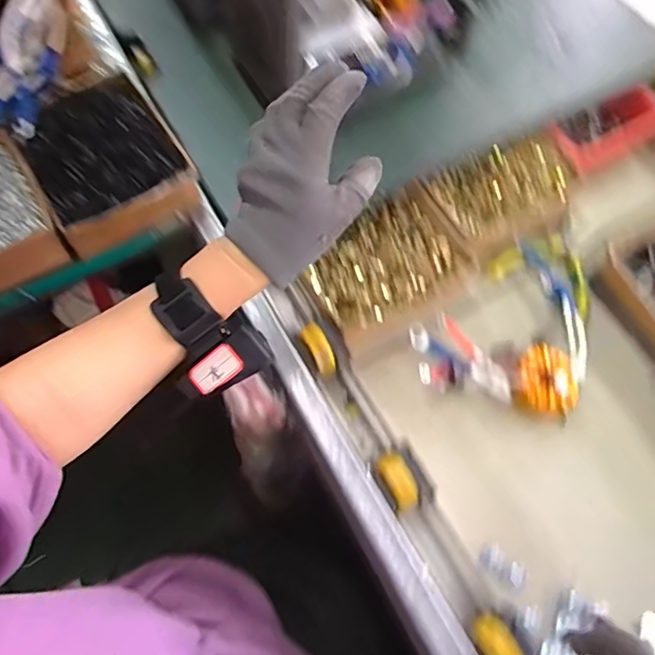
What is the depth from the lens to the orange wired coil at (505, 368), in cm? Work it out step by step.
Edges: (408, 332), (585, 332)
True size parallel to the image plane ≈ 18.7 cm
Size in pixels = 585 - 408 = 177 px
Focal length ≈ 540 px
Depth = focal length * true size / size in pixels = 540 * 18.7 / 177 = 57.1 cm
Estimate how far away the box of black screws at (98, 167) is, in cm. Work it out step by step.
Edges: (76, 91), (147, 231)
True size parallel to the image plane ≈ 15.8 cm
Size in pixels = sqrt((147 - 76)^2 + (231 - 91)^2) = 157 px
Depth = focal length * true size / size in pixels = 540 * 15.8 / 157 = 54.3 cm
